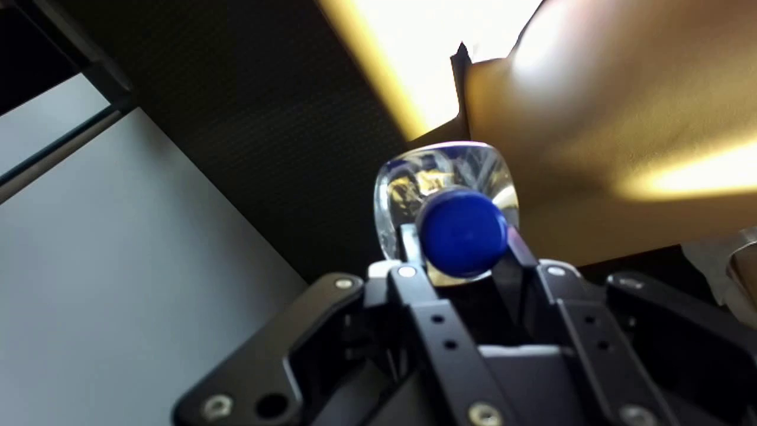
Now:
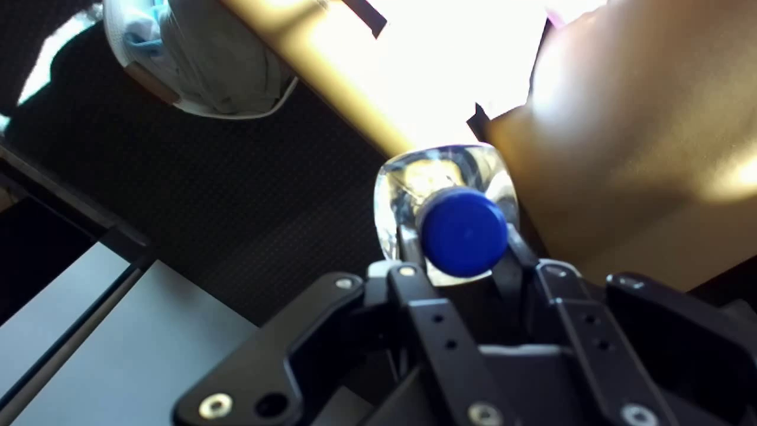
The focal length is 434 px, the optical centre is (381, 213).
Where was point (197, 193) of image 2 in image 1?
[188, 50]
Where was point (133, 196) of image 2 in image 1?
[123, 36]
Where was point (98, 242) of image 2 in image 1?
[80, 74]
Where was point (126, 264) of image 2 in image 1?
[106, 103]
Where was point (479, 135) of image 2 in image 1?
[458, 76]
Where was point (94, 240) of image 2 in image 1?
[77, 70]
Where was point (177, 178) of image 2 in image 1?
[170, 30]
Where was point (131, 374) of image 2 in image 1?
[96, 209]
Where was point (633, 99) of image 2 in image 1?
[597, 83]
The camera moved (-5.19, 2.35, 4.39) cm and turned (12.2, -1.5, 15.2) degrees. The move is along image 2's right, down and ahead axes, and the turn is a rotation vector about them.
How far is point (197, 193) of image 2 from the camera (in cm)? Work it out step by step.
Same point in image 1: (188, 50)
Lens distortion: small
Without the rotation = (188, 50) rotated by (-12.2, 1.5, -15.2) degrees = (187, 200)
Disparity in x = 187 - 197 = -10 px
Pixels from centre = 187 - 381 = -194 px
Depth = (focal length * move right - pixels from centre * move ahead) / disparity = (434 * (-5.19) - (-194) * 4.39) / (-10) = (-2252.46 - (-851.66)) / (-10) = -1400.8 / (-10) = 140.1 cm
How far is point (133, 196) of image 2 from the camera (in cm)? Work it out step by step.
Same point in image 1: (123, 36)
Lens distortion: small
Without the rotation = (123, 36) rotated by (-12.2, 1.5, -15.2) degrees = (126, 204)
Disparity in y = 204 - 196 = 8 px, too small to triangulate
Depth ~ 143.6 cm
